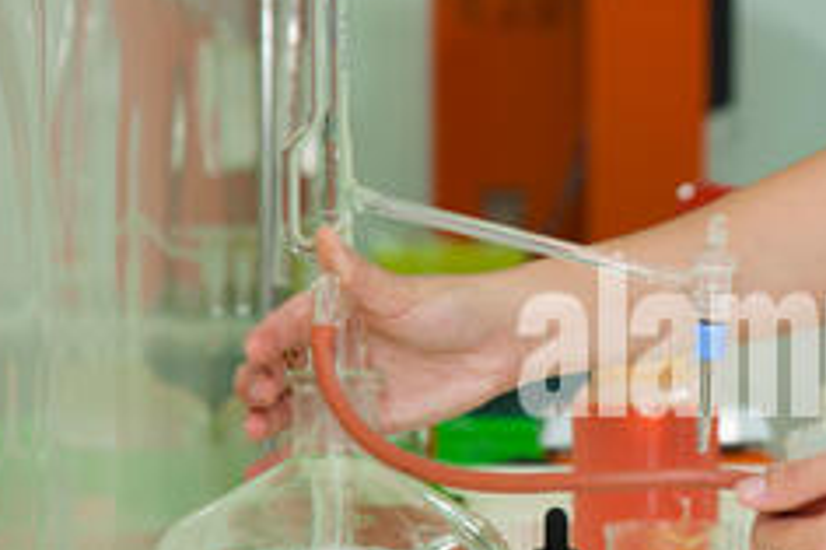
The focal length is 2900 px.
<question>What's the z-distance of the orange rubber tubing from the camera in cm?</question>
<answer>roughly 113.6 cm</answer>
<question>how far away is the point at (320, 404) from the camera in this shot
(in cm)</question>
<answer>roughly 119.8 cm</answer>
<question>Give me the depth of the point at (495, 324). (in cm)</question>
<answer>roughly 145.4 cm</answer>
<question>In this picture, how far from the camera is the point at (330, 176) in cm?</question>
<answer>roughly 124.1 cm</answer>
